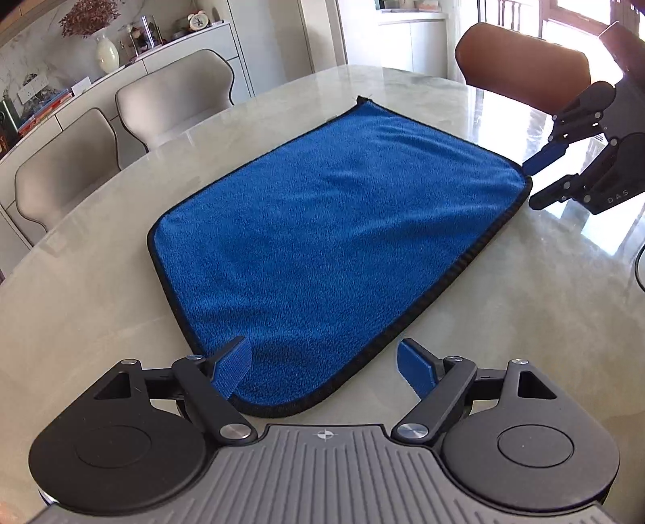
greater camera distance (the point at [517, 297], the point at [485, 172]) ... point at [485, 172]
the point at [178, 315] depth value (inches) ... 9.1
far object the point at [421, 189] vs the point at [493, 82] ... point at [493, 82]
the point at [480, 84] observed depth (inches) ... 28.6
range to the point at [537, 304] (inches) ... 7.5
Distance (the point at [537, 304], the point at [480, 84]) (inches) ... 34.5
